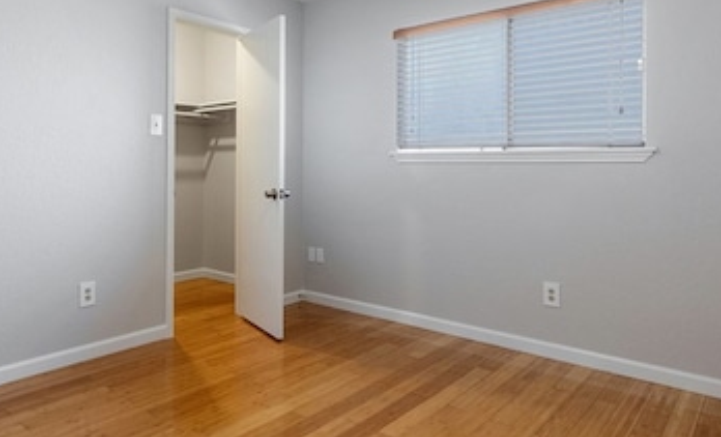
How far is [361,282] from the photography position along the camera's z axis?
154 inches

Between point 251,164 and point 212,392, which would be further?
point 251,164

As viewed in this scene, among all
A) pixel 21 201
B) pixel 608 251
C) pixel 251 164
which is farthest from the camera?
pixel 251 164

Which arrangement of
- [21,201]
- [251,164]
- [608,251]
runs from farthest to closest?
[251,164] > [608,251] > [21,201]

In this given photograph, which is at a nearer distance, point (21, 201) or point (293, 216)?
point (21, 201)

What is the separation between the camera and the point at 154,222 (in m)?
3.09

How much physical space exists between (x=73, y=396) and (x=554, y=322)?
249 centimetres

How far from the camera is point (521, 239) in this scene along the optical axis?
3176 mm

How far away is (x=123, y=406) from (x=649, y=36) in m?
3.04

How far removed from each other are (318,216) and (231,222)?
1.07 metres

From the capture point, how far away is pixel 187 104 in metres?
4.66

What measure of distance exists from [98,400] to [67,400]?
0.46ft

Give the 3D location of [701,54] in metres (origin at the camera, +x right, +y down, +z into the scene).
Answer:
(1.56, -0.78, 2.59)

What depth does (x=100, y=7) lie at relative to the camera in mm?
2680

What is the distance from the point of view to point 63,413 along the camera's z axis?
222cm

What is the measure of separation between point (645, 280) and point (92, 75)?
3059 millimetres

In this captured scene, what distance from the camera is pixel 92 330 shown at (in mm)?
2821

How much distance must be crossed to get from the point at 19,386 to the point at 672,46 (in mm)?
3528

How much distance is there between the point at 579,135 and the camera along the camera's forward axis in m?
2.96

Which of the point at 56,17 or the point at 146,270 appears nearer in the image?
the point at 56,17

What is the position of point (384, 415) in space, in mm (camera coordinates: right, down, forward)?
(79, 824, 2387)

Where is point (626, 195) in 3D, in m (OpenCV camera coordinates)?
(1.31, -0.14, 2.84)

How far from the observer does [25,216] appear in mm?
2482
